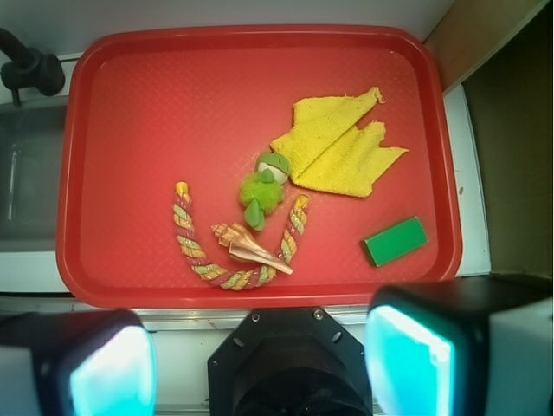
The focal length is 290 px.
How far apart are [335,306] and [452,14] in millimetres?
327

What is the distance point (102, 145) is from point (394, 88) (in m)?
0.33

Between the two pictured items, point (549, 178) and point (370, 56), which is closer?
point (549, 178)

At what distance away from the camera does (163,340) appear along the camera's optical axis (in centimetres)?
27.7

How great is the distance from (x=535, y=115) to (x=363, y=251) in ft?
0.69

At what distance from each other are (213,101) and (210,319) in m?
0.22

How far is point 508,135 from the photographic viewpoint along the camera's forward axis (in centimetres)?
27.8

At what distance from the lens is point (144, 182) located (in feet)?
0.95

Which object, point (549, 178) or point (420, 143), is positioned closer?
point (549, 178)

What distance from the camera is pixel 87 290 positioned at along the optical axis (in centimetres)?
26.8

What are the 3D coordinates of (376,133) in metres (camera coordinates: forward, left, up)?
(0.295, -0.119, 0.082)

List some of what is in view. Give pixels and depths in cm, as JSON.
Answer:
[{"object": "red tray", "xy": [131, 87], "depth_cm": 30.1}, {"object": "yellow cloth", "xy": [338, 147], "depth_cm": 29.8}]

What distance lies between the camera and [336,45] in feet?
1.03

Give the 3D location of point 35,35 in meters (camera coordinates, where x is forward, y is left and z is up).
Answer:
(0.287, 0.257, 0.198)

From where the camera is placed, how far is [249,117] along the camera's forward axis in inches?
11.87

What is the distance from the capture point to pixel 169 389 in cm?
27.3

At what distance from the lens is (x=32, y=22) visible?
0.27m
